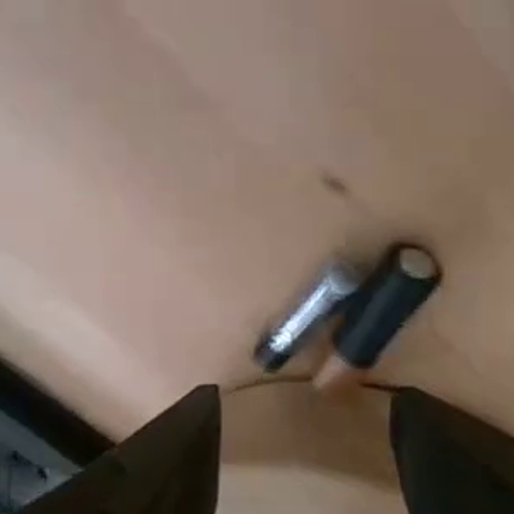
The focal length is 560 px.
Prompt: How far should the jaws open to grab the dark Duracell battery located at x=405, y=279?
Response: 0.014 m

Prompt: depth from camera for the dark Duracell battery located at x=405, y=279
Response: 0.126 m

Prompt: What's the camera depth reading for the silver-and-black Energizer battery located at x=337, y=282?
Response: 0.137 m

Prompt: Between the silver-and-black Energizer battery located at x=337, y=282 and the dark Duracell battery located at x=405, y=279, what's the distance?
Response: 0.018 m

